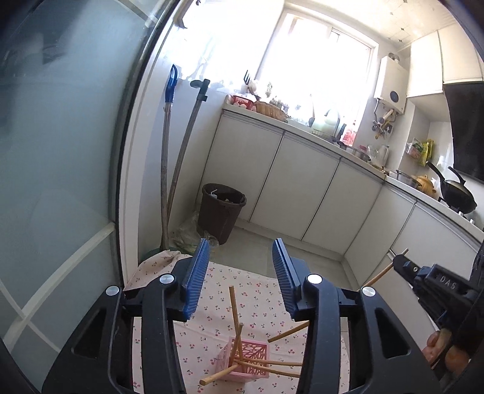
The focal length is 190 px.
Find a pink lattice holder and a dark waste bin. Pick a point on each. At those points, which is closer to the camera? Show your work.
Pink lattice holder: at (253, 349), depth ≈ 26.2 cm
Dark waste bin: at (219, 212), depth ≈ 98.0 cm
Depths: 26.2 < 98.0
Answer: pink lattice holder
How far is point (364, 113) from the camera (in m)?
1.375
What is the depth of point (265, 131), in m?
1.081
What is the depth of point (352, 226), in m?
1.189
